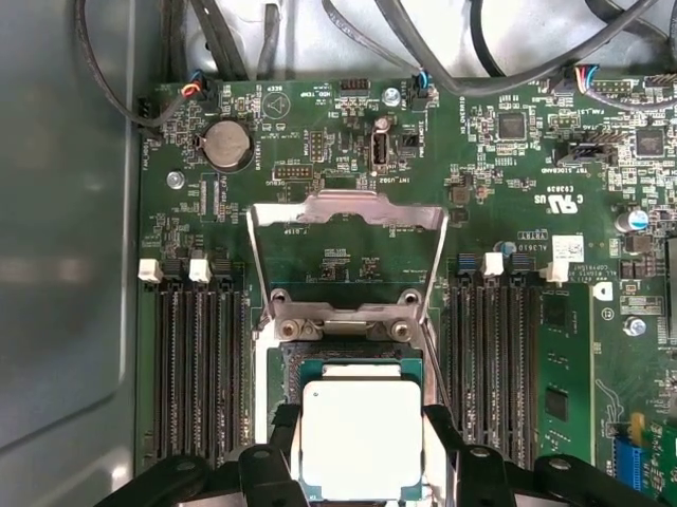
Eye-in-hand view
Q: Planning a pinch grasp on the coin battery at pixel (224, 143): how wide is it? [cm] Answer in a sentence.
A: Measured across, the coin battery at pixel (224, 143) comes to 2.2cm.
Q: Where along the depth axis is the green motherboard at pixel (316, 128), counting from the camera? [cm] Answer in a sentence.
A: The distance from the camera to the green motherboard at pixel (316, 128) is 18.3cm.
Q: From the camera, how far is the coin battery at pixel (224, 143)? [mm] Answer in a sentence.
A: The distance from the camera to the coin battery at pixel (224, 143) is 178mm.
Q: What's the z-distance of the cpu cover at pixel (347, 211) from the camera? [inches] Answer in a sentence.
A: Relative to the camera, the cpu cover at pixel (347, 211) sits at a depth of 7.2in.
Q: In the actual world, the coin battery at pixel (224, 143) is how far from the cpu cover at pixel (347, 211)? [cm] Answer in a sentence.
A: The cpu cover at pixel (347, 211) lies at a distance from the coin battery at pixel (224, 143) of about 6.0cm.
